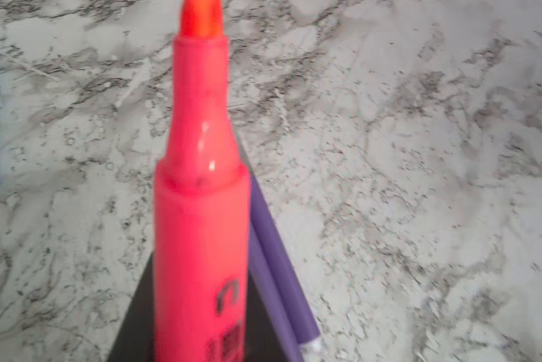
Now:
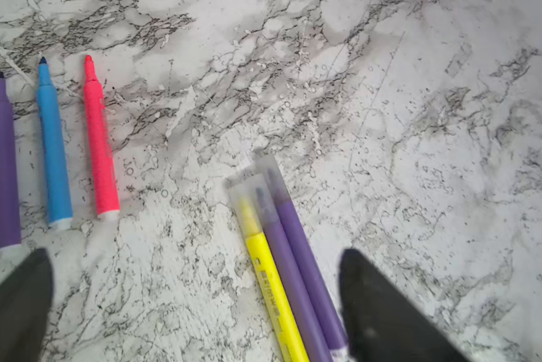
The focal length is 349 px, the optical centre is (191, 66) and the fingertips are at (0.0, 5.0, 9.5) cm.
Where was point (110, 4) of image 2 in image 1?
out of view
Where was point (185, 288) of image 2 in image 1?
[128, 272]
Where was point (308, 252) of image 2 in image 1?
[274, 233]
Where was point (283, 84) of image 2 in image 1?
[248, 60]
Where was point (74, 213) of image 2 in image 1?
[0, 185]
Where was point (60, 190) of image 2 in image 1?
out of view
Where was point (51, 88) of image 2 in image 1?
out of view
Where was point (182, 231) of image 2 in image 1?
[128, 207]
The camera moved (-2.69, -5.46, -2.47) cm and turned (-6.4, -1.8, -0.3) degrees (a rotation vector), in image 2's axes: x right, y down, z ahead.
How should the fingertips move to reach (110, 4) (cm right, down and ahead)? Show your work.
Same point in image 1: out of view, so can't triangulate
Estimated depth ≈ 32.1 cm
Right of the camera ≈ -7.5 cm
Down from the camera ≈ -5.3 cm
Offset = (right, down, depth) − fingertips = (-7.5, -5.3, 32.1) − (0.0, 5.0, 9.5) = (-7.5, -10.3, 22.6) cm
Would the fingertips close on that exact spot? no
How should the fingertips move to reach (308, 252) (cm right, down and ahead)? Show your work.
Same point in image 1: (274, 233)
Lens distortion: small
Without the rotation = (274, 233) rotated by (6.4, 1.8, 0.3) degrees = (281, 189)
Disparity in y = 189 − 252 = -63 px
Pixels from centre = 189 − 66 = 123 px
Depth = (focal length × move down − pixels from centre × move ahead) / disparity = (349 × (-5.46) − 123 × (-2.47)) / (-63) = (-1905.54 − (-303.81)) / (-63) = -1601.73 / (-63) = 25.4 cm
Right of the camera ≈ 8.5 cm
Down from the camera ≈ 12.6 cm
Offset = (right, down, depth) − fingertips = (8.5, 12.6, 25.4) − (0.0, 5.0, 9.5) = (8.5, 7.6, 15.9) cm
Would the fingertips close on that exact spot? no
